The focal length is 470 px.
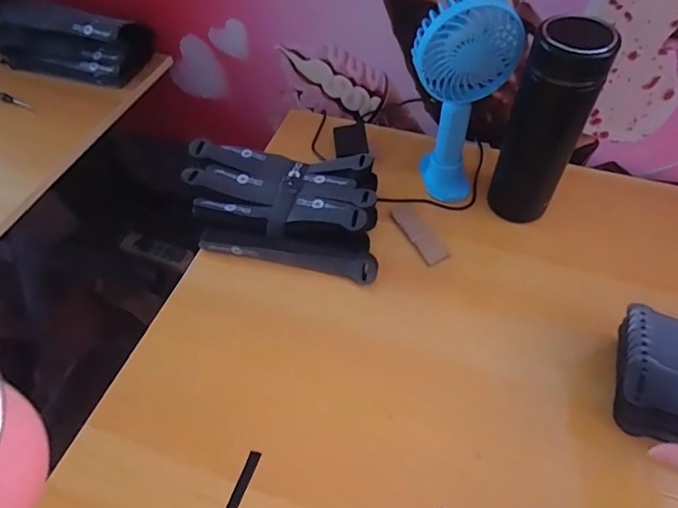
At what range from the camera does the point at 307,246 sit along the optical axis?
1.678ft

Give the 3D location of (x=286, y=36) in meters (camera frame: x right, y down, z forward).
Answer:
(-0.073, -0.304, 0.658)

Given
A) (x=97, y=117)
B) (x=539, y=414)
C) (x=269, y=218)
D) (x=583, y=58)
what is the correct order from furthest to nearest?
1. (x=97, y=117)
2. (x=269, y=218)
3. (x=539, y=414)
4. (x=583, y=58)

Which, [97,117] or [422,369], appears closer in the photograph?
[422,369]

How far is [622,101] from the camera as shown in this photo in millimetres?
551

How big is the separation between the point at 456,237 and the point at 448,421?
0.200 m

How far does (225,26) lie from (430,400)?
1.926ft

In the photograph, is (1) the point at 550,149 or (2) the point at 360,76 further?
(2) the point at 360,76

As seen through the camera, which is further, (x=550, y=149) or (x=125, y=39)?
(x=125, y=39)

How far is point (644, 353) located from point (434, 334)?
18.0cm

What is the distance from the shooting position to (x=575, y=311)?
0.461 m

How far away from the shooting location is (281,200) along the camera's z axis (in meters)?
0.530

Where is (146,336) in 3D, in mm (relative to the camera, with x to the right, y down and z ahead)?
(-190, 82, 469)

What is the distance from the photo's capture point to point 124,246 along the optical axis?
3.674 ft

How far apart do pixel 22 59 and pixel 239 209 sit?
0.485 m

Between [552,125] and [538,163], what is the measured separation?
4.4cm

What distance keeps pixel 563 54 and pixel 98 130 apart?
0.562 meters

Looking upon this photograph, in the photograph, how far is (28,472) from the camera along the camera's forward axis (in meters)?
0.209

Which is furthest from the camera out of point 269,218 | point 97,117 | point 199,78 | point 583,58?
point 199,78

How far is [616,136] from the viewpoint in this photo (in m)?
0.582

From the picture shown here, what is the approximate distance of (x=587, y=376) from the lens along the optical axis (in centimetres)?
45.3

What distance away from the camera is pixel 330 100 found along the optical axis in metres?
0.708

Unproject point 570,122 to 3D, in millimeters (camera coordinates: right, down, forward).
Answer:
(226, -129, 453)
